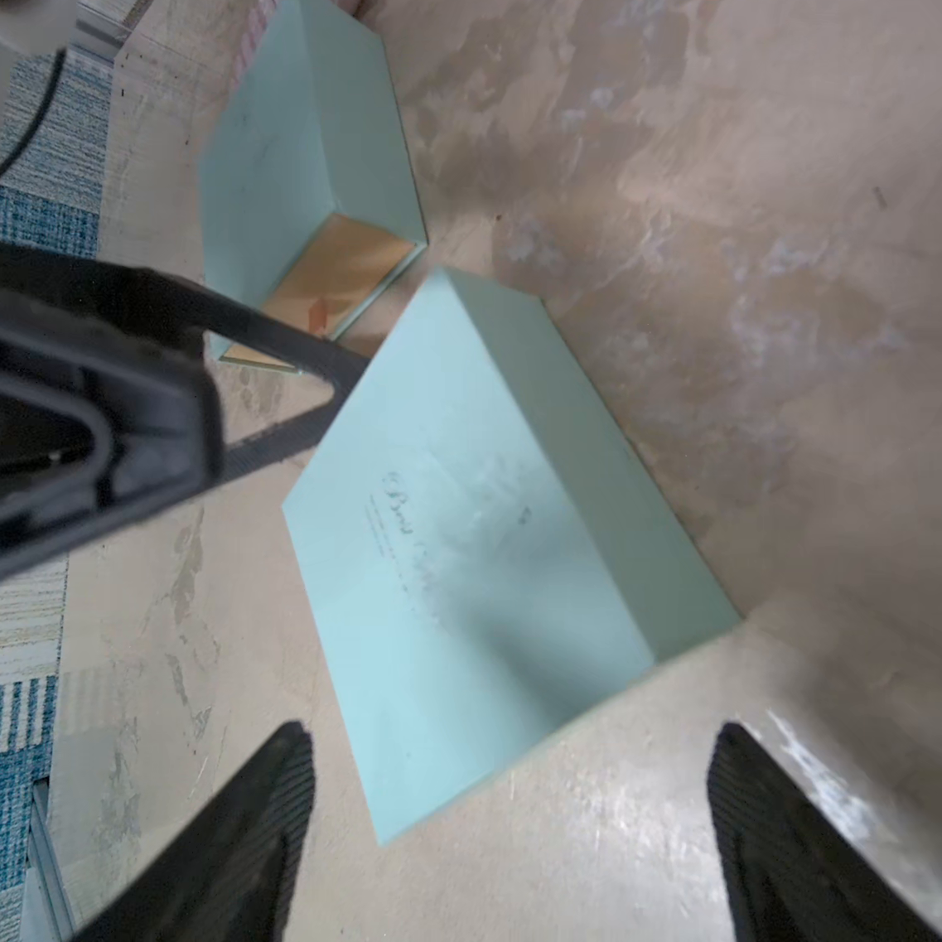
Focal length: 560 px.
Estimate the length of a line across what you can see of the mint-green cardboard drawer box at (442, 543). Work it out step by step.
Physical size ≈ 9.4 cm
Edges: (350, 397), (558, 728)
Apparent size = √((558 − 350)² + (728 − 397)²) = 391 px
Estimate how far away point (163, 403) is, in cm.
8.3
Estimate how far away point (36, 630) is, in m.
0.59
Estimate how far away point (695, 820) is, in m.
0.12
